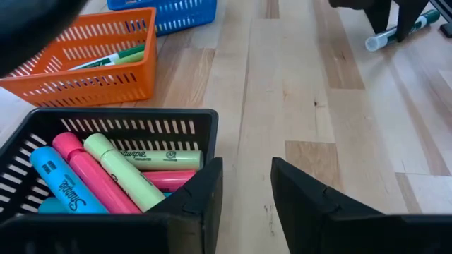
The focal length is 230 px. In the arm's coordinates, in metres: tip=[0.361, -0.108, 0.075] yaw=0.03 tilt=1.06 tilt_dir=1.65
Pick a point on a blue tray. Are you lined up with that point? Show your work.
Blue tray: at (182, 14)
Going straight down, the gripper lands at: (250, 225)
Error right in the image ~ -0.078 m
Error up in the image ~ 0.276 m
Image right, in the arm's axes = (cos(yaw), sin(yaw)) = (cos(0.03), sin(0.03)) = (1.000, 0.030)
Image up, in the arm's axes = (-sin(yaw), cos(yaw)) = (-0.030, 1.000)
Move = error right * image right + error up * image up = -0.078 * (1.000, 0.030) + 0.276 * (-0.030, 1.000) = (-0.086, 0.274) m
Goal = tip + move = (0.361, -0.108) + (-0.086, 0.274) = (0.275, 0.166) m
Distance to move = sqrt((-0.086)**2 + 0.274**2) = 0.287 m
Lined up (within 0.02 m)? 0.287 >= 0.02, so no
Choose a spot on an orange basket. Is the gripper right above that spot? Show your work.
Orange basket: at (102, 34)
Going straight down, the gripper lands at: (250, 225)
Error right in the image ~ -0.172 m
Error up in the image ~ 0.222 m
Image right, in the arm's axes = (cos(yaw), sin(yaw)) = (cos(0.03), sin(0.03)) = (1.000, 0.030)
Image up, in the arm's axes = (-sin(yaw), cos(yaw)) = (-0.030, 1.000)
Move = error right * image right + error up * image up = -0.172 * (1.000, 0.030) + 0.222 * (-0.030, 1.000) = (-0.179, 0.217) m
Goal = tip + move = (0.361, -0.108) + (-0.179, 0.217) = (0.182, 0.109) m
Distance to move = sqrt((-0.179)**2 + 0.217**2) = 0.281 m
Lined up (within 0.02 m)? 0.281 >= 0.02, so no
